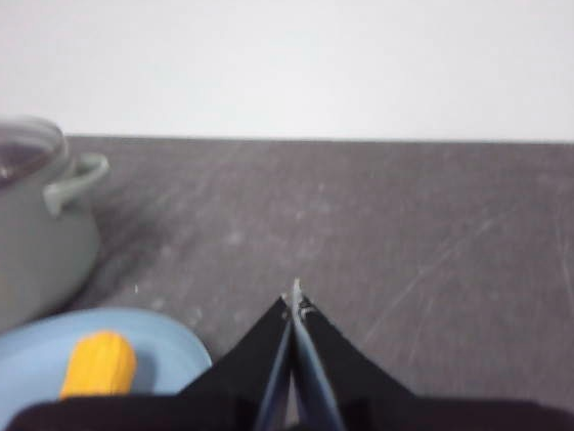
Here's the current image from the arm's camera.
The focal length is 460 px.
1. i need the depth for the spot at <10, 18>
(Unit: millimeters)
772 mm
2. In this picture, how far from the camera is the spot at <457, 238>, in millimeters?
484 mm
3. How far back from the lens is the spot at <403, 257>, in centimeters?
45.9 cm
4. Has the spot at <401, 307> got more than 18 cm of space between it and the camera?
yes
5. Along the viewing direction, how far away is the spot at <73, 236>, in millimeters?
390 mm
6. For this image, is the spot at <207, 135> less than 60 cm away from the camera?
no
